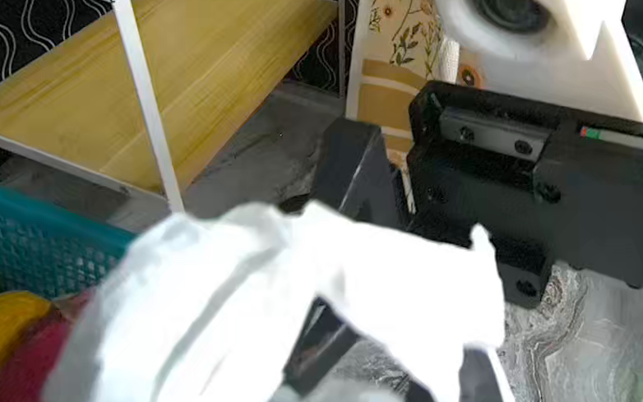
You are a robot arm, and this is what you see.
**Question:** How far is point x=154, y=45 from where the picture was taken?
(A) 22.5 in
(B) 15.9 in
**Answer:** (A) 22.5 in

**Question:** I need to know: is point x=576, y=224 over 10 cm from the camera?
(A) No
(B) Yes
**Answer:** (B) Yes

